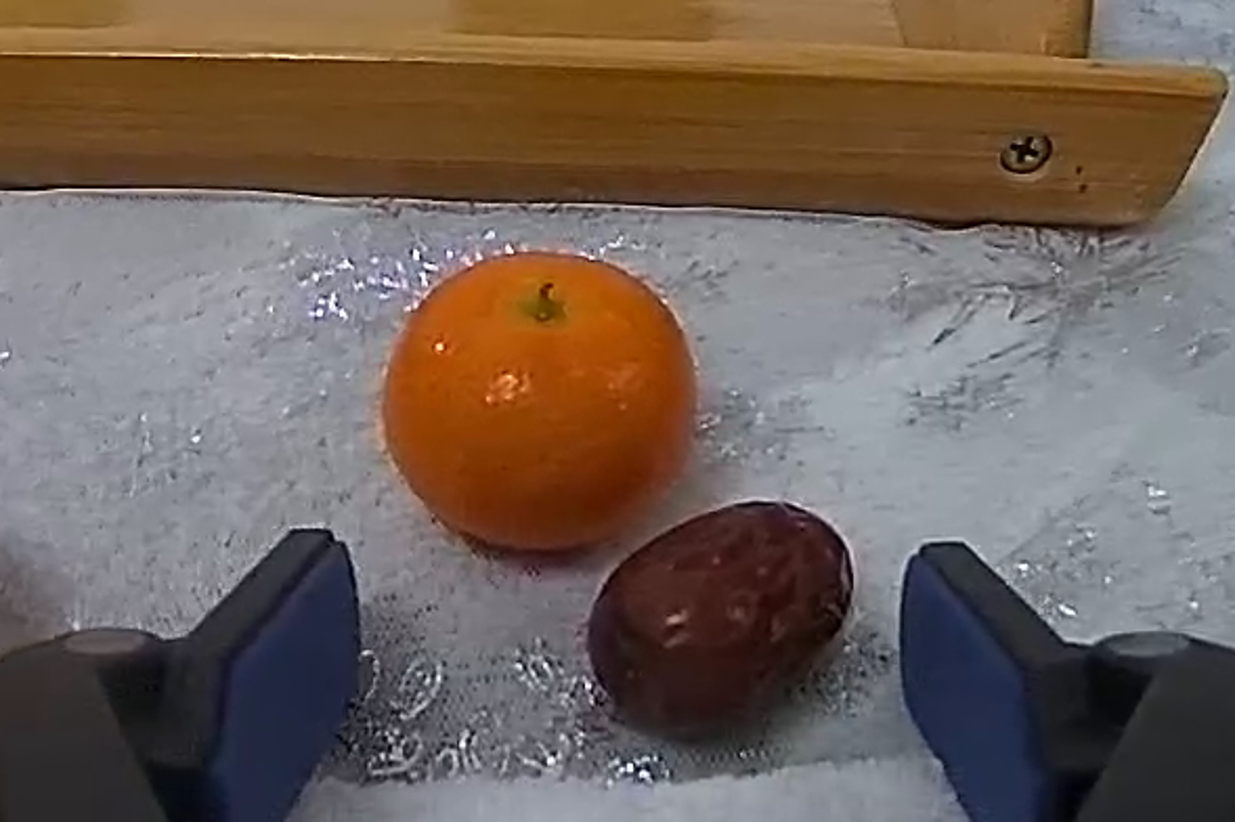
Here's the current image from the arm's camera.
Query: Would a ruler show the dark purple fruit seen at (718, 609) as wider than 0.9 cm?
(A) No (B) Yes
Result: (B)
Query: Determine the length of the dark purple fruit seen at (718, 609). (Unit: centimeters) A rough figure will do.
Result: 3 cm
Query: the dark purple fruit seen at (718, 609) or the wooden tray seen at (682, 89) nearer to camera
(A) the dark purple fruit (B) the wooden tray
Result: (A)
